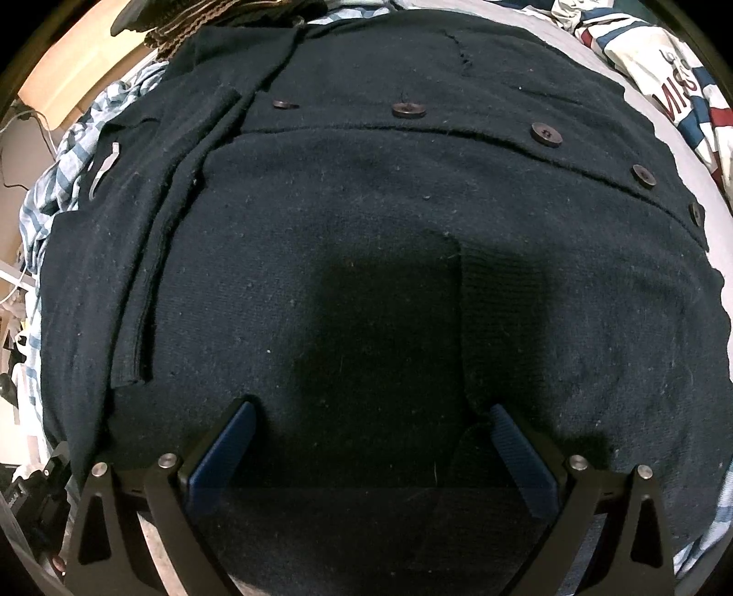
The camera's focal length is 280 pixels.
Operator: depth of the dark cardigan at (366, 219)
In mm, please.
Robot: 151 millimeters
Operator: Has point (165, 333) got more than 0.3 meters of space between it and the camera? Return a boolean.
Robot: False
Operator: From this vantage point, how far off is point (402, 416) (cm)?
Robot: 13.7 centimeters
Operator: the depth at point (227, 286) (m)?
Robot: 0.151 meters
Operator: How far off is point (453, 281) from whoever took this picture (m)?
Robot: 0.146 meters
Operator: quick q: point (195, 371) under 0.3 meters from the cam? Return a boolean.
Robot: True
